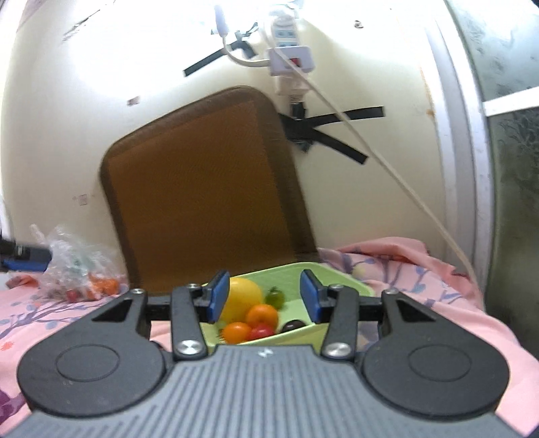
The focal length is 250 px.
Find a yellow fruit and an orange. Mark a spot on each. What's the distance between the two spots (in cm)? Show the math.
Yellow fruit: pixel (246, 294), depth ≈ 27.9 cm
Orange: pixel (261, 314), depth ≈ 25.7 cm
Gap across the image ≈ 2.4 cm
Depth gap = 27.9 - 25.7 = 2.2 cm
Distance = sqrt(gap across the image^2 + depth gap^2) = sqrt(2.4^2 + 2.2^2) = 3.3 cm
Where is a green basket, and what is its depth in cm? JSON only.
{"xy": [285, 277], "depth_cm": 35.4}
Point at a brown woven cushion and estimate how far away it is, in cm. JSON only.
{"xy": [202, 190], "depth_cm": 41.1}
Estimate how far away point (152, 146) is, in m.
0.41
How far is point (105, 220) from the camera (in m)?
0.48
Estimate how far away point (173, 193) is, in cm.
42.3
